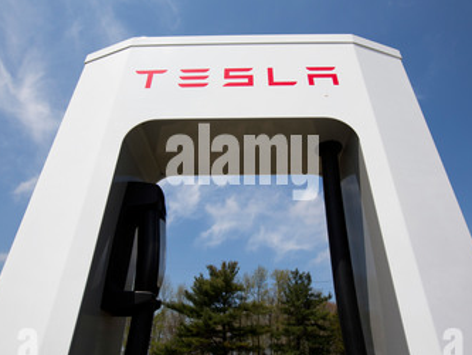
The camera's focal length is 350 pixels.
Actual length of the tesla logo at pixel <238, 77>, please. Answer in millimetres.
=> 488 millimetres
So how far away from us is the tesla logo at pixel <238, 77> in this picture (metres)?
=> 0.862 metres
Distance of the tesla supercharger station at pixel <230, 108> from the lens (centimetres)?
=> 83.0 centimetres
